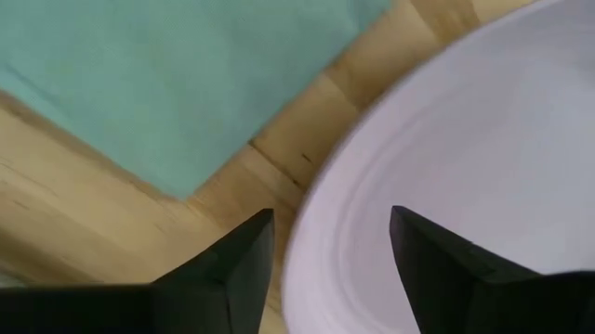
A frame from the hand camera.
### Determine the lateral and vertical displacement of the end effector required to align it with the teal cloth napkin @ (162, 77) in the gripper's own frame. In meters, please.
left: 0.067m, up: 0.048m

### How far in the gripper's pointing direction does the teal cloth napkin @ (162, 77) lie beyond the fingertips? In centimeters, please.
2.9cm

